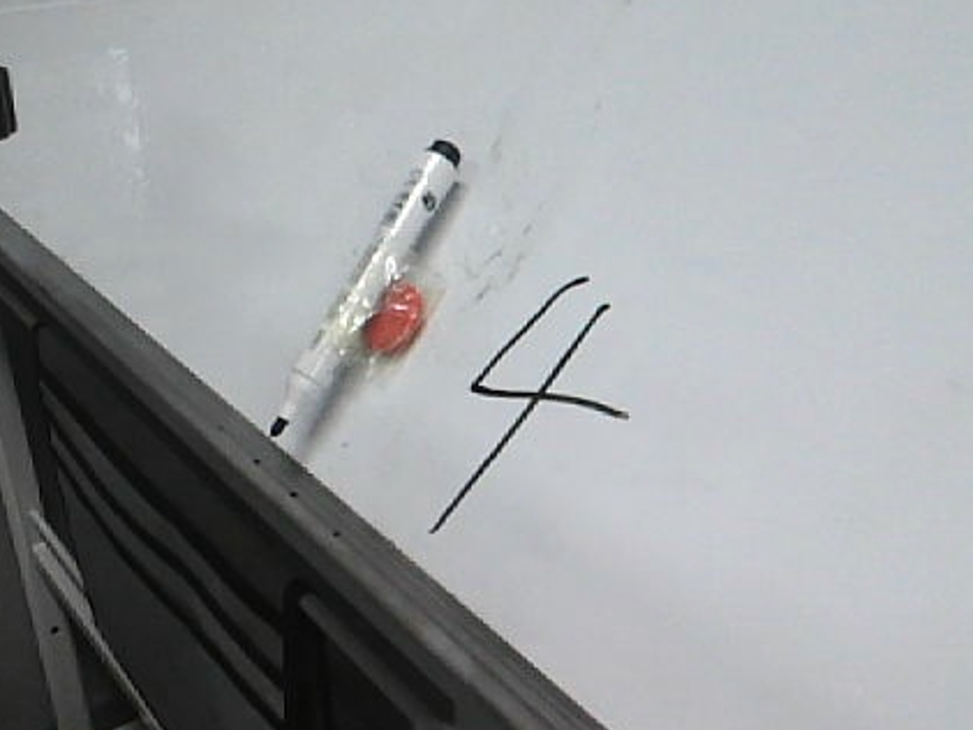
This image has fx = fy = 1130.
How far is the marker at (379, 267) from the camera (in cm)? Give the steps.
True span ≈ 12.7 cm
Endpoints: (279, 434), (453, 146)
Apparent span = √((453 - 279)² + (434 - 146)²) = 336 px
Depth = focal length × true span / apparent span = 1130 × 12.7 / 336 = 42.7 cm
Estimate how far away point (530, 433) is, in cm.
37.2
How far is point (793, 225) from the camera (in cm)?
33.7
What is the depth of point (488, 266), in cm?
41.3
